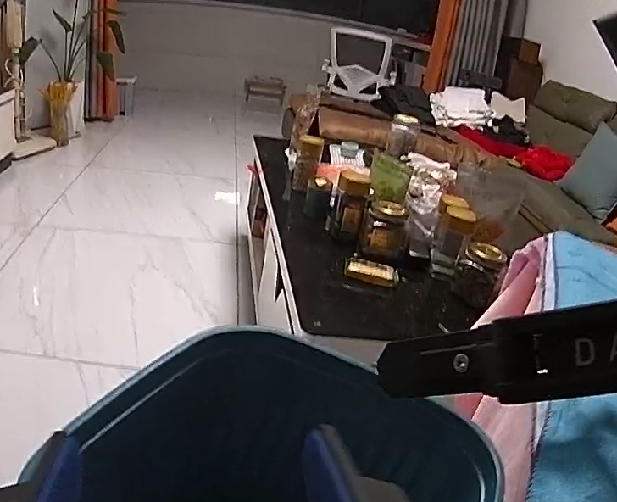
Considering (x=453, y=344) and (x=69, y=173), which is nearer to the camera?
(x=453, y=344)

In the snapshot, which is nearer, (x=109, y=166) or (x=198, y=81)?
(x=109, y=166)

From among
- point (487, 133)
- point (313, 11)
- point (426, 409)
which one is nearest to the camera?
point (426, 409)

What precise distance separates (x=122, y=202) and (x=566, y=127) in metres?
2.410

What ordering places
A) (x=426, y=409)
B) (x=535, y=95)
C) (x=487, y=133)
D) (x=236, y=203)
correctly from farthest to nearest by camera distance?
(x=535, y=95) > (x=487, y=133) > (x=236, y=203) > (x=426, y=409)

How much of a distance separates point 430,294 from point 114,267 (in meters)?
1.128

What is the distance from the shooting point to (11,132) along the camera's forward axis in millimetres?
2427

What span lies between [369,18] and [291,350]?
190.79 inches

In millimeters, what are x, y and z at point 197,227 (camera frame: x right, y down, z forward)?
(-450, -98, 2107)

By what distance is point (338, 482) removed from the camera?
90mm

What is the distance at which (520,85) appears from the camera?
3.399 meters

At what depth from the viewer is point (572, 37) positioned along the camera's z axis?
3054 millimetres

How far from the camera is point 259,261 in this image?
159.4cm

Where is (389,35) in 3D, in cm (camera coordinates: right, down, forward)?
(83.6, -202.0, 460.4)

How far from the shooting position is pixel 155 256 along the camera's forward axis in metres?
1.815

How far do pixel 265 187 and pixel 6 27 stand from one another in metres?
2.221

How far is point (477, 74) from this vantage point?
139.07 inches

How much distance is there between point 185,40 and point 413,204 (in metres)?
3.972

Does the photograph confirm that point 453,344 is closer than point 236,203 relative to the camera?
Yes

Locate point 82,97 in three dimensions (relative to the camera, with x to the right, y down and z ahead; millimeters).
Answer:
(-1410, -1036, 3058)

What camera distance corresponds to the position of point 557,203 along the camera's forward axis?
1.964 m

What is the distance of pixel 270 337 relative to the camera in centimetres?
28.0

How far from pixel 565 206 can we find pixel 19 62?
9.646ft
